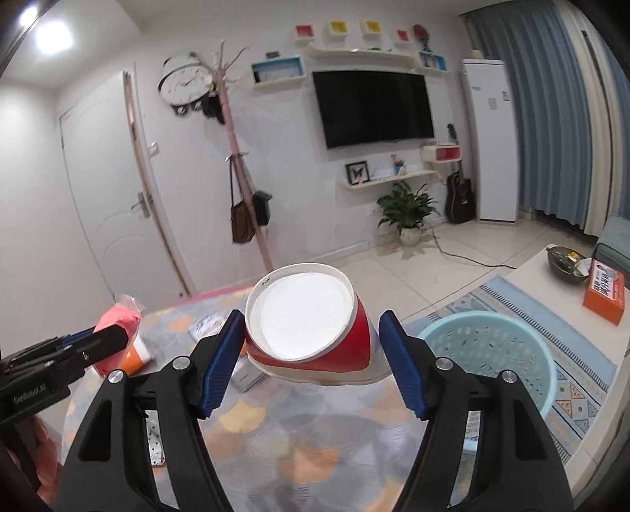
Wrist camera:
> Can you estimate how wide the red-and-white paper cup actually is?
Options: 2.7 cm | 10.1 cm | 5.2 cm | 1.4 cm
5.2 cm
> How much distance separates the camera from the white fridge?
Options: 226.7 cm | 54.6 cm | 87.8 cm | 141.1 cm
141.1 cm
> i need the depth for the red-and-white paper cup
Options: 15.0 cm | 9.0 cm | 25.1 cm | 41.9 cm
9.0 cm
